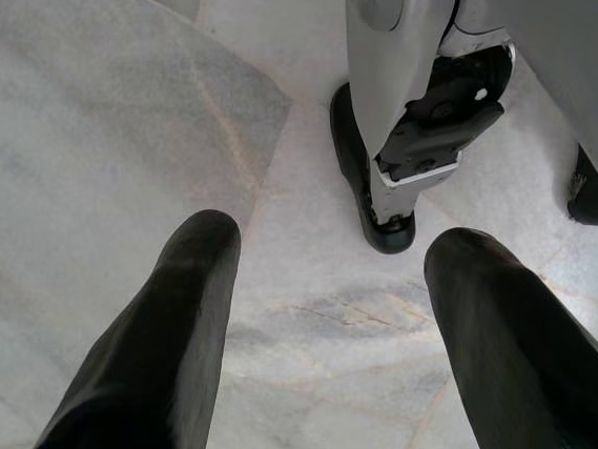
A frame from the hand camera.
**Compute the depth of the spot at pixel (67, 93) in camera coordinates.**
The depth is 19.8 inches.

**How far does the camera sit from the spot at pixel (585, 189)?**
19.2 inches from the camera.

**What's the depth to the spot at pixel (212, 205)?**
Approximately 20.9 inches.

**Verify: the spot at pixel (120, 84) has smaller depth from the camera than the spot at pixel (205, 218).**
no

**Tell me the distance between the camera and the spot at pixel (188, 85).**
About 19.5 inches.

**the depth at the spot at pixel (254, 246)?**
The camera is 21.4 inches from the spot at pixel (254, 246).

